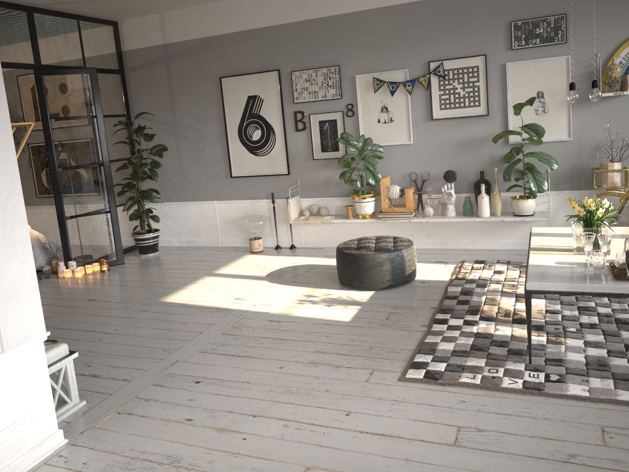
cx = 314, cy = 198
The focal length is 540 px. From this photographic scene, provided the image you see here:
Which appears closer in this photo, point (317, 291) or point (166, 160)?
point (317, 291)

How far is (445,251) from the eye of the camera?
581 cm

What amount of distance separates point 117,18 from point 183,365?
501 cm

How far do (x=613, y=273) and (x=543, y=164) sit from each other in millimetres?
2590

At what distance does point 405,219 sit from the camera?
573 cm

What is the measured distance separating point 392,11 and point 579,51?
6.14 feet

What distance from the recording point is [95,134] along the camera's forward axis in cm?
624

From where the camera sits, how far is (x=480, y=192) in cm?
551

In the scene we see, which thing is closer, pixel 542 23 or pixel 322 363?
pixel 322 363

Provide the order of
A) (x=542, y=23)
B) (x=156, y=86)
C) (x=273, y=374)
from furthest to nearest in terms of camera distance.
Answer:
(x=156, y=86), (x=542, y=23), (x=273, y=374)

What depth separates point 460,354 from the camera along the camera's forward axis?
332 cm

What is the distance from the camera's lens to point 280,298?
473 cm

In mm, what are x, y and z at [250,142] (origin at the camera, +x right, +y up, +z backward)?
(-782, 689, -6621)

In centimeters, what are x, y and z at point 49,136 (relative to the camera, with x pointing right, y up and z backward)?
(-295, 70, -606)

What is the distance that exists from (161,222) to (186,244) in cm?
47

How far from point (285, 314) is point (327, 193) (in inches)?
90.4

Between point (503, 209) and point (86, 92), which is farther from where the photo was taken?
point (86, 92)

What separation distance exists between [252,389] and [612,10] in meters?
4.56

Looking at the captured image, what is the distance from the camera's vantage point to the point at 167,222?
733 centimetres

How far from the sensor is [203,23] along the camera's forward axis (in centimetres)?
662

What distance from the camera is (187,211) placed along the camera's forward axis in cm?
719

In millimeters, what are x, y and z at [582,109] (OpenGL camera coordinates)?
(2566, 853, -5202)

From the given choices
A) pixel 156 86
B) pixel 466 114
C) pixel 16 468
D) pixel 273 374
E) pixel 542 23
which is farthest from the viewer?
pixel 156 86
